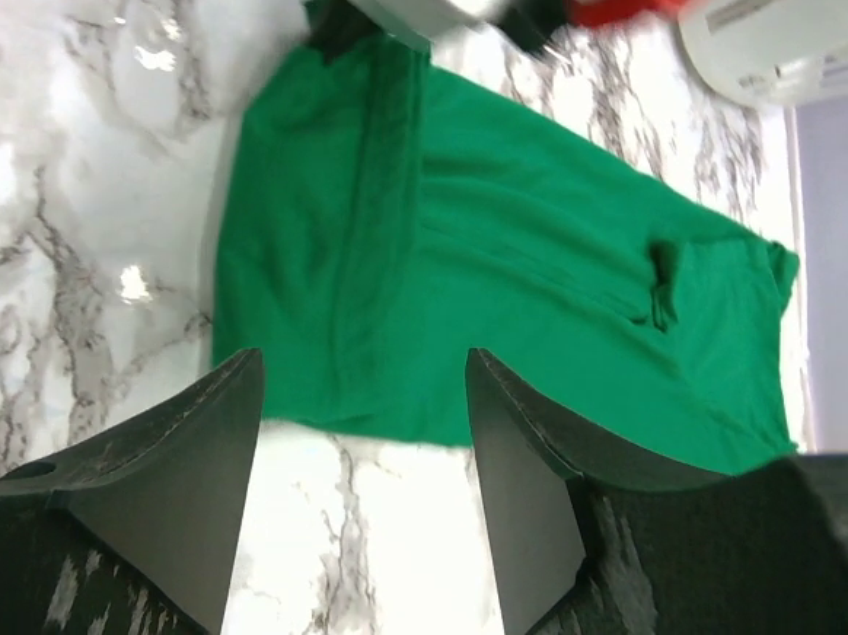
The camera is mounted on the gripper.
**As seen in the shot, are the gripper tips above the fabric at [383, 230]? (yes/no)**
No.

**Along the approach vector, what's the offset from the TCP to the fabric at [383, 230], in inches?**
The fabric at [383, 230] is 3 inches ahead.

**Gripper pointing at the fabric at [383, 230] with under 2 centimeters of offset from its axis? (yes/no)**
no

